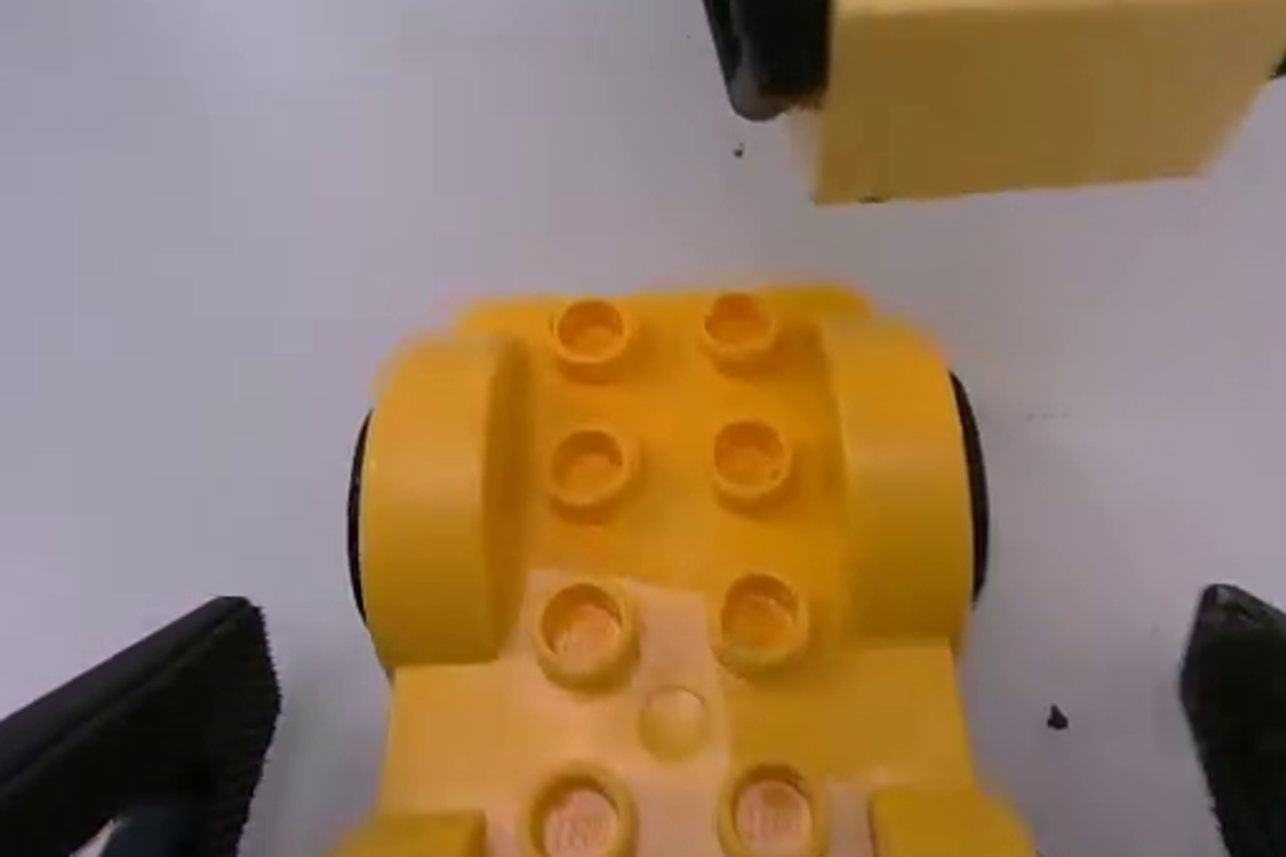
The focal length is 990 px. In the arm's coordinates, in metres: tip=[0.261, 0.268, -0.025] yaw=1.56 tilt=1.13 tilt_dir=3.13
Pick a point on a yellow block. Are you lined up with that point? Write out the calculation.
Yellow block: at (1039, 26)
Going straight down, the gripper lands at: (724, 647)
Gap right in the picture ≈ 0.021 m
Gap up in the picture ≈ 0.020 m
Picture right, in the arm's axes = (cos(yaw), sin(yaw)) = (cos(1.56), sin(1.56)) = (0.011, 1.000)
Picture up, in the arm's axes = (-sin(yaw), cos(yaw)) = (-1.000, 0.011)
Move = gap right × picture right + gap up × picture up = 0.021 × (0.011, 1.000) + 0.020 × (-1.000, 0.011) = (-0.020, 0.021) m
New position = tip + move = (0.261, 0.268) + (-0.020, 0.021) = (0.241, 0.289) m
Distance to move = √((-0.020)² + 0.021²) = 0.029 m
Lined up (within 0.02 m)? 0.029 ≥ 0.02, so no
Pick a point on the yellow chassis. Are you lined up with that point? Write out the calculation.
Yellow chassis: at (665, 452)
Going straight down, the gripper lands at: (724, 647)
Gap right in the picture ≈ -0.005 m
Gap up in the picture ≈ 0.018 m
Picture right, in the arm's axes = (cos(yaw), sin(yaw)) = (cos(1.56), sin(1.56)) = (0.011, 1.000)
Picture up, in the arm's axes = (-sin(yaw), cos(yaw)) = (-1.000, 0.011)
Move = gap right × picture right + gap up × picture up = -0.005 × (0.011, 1.000) + 0.018 × (-1.000, 0.011) = (-0.018, -0.005) m
New position = tip + move = (0.261, 0.268) + (-0.018, -0.005) = (0.243, 0.263) m
Distance to move = √((-0.018)² + (-0.005)²) = 0.019 m
Lined up (within 0.02 m)? 0.019 < 0.02, so yes
